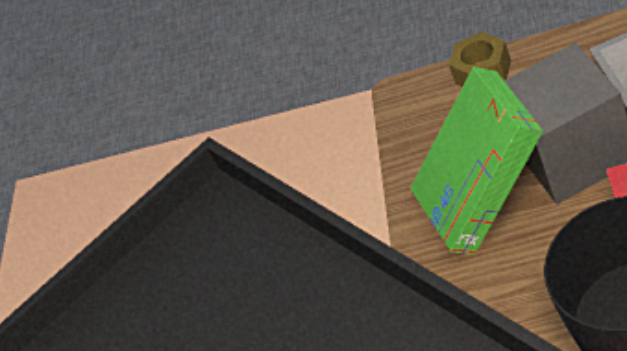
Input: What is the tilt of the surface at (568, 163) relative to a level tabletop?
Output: 90 deg.
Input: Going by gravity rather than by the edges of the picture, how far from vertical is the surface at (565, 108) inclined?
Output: 90 deg.
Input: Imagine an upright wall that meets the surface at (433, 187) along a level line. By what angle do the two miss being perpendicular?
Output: 46 deg.
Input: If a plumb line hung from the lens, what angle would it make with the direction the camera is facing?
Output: 47 deg.
